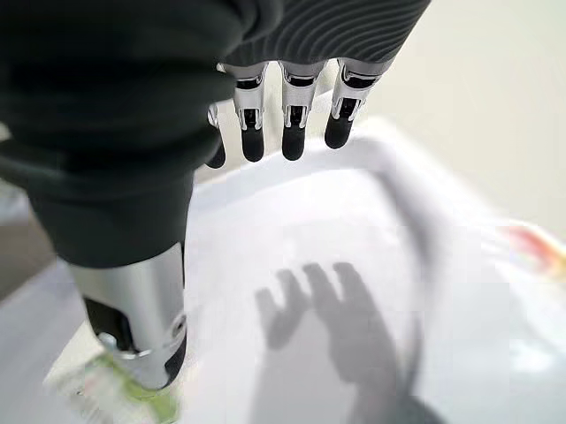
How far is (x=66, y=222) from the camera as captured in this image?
0.167 feet

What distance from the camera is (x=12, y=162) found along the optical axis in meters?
0.04

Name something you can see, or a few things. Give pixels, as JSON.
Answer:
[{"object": "box", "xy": [116, 398]}]

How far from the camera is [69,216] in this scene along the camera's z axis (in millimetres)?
50

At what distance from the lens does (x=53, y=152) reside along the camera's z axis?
0.04 meters

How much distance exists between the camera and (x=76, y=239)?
0.05 meters

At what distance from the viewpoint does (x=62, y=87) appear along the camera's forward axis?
3.9cm

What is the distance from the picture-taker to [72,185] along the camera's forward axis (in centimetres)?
4.5
